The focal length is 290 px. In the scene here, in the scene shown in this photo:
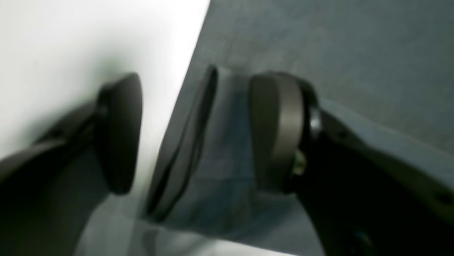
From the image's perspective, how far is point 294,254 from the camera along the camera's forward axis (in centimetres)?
18.1

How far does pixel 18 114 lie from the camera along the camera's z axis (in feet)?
0.44

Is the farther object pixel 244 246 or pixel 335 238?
pixel 244 246

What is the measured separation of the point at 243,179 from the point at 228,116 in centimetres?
3.3

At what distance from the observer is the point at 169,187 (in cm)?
15.7

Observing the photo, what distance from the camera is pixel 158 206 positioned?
16.0 cm

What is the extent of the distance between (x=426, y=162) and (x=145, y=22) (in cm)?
18.2

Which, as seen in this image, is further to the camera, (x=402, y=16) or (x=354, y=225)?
(x=402, y=16)

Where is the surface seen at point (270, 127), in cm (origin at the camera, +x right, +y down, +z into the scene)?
(1.3, 0.0, 9.3)

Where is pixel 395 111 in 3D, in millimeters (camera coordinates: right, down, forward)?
(100, -11, 181)

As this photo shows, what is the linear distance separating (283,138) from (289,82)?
18 millimetres

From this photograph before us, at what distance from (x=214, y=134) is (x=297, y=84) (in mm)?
61

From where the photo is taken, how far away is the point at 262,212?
0.516ft

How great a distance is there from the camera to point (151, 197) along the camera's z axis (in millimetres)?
158

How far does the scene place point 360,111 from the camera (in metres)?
0.17

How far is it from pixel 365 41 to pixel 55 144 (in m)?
0.17

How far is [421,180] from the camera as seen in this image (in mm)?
66

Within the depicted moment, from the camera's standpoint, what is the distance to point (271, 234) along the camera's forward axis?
171 millimetres

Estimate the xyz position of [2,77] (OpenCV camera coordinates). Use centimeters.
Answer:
(-10.9, -2.4, 13.0)

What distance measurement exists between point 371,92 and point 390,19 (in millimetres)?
42

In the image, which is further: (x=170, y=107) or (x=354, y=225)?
(x=170, y=107)
